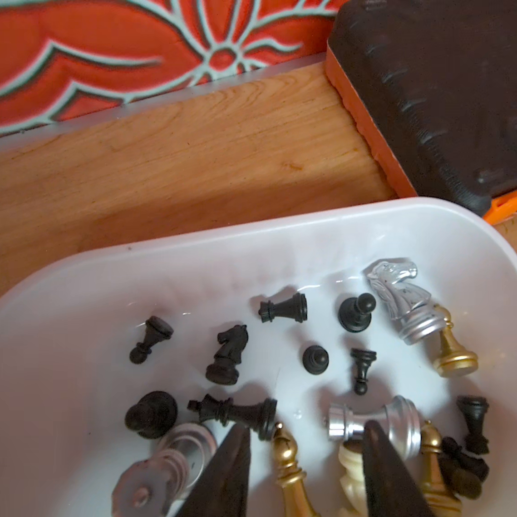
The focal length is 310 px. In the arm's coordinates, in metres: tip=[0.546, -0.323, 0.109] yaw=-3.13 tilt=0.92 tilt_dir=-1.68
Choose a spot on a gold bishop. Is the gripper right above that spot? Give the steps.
Gold bishop: pixel (291, 475)
Spot straight below the gripper: (284, 429)
Offset right in the image ≈ 0.004 m
Offset up in the image ≈ -0.019 m
Image right, in the arm's axes = (cos(yaw), sin(yaw)) = (cos(-3.13), sin(-3.13)) = (-1.000, -0.012)
Image up, in the arm's axes = (-sin(yaw), cos(yaw)) = (0.012, -1.000)
Move = offset right × image right + offset up × image up = 0.004 × (-1.000, -0.012) + (-0.019) × (0.012, -1.000) = (-0.004, 0.019) m
Target = tip + move = (0.546, -0.323) + (-0.004, 0.019) = (0.542, -0.304) m
Length of the move = √((-0.004)² + 0.019²) = 0.019 m
Lined up (within 0.02 m)? 0.019 < 0.02, so yes
